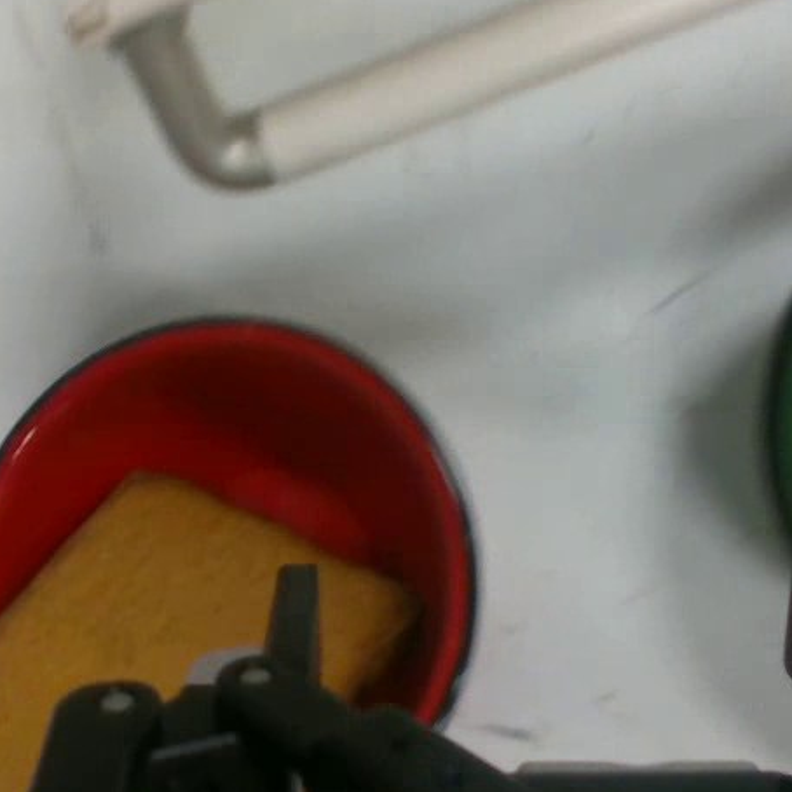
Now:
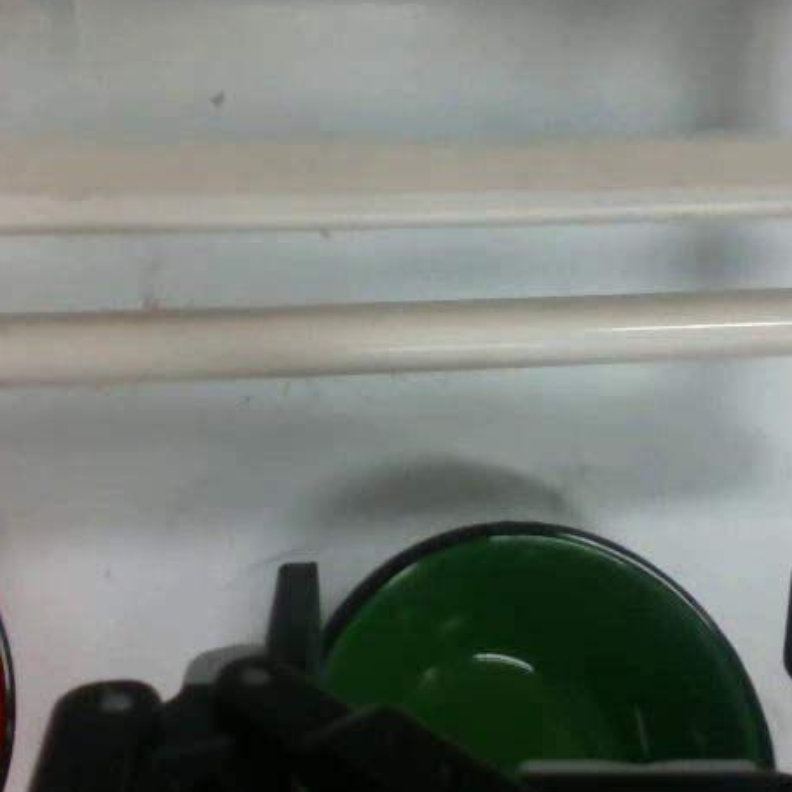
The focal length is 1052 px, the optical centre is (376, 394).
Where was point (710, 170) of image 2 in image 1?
out of view
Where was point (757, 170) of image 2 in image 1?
out of view
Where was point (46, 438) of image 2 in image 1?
[385, 253]
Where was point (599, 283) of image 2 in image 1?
out of view
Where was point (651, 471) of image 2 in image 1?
out of view
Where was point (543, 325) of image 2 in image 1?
out of view
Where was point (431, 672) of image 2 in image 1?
out of view
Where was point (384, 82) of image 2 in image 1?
out of view
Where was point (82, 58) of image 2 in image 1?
out of view
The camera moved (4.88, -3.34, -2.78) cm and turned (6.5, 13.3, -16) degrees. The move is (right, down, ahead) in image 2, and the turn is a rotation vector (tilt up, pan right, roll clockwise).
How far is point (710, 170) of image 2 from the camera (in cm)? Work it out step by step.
Match in image 1: out of view, so can't triangulate
Estimated depth ≈ 27.9 cm
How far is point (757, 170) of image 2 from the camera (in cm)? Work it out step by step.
Match in image 1: out of view, so can't triangulate
Estimated depth ≈ 28.1 cm
